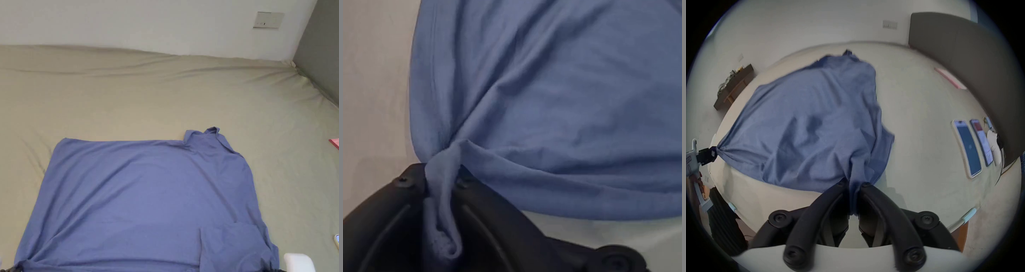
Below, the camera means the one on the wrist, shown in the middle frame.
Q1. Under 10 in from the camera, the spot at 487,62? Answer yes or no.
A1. yes

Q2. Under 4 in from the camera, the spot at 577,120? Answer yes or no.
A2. no

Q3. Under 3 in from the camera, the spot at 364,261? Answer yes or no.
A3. yes

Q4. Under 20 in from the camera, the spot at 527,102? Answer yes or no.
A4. yes

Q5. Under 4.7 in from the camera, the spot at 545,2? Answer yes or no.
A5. no

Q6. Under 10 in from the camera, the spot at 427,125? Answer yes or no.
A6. yes

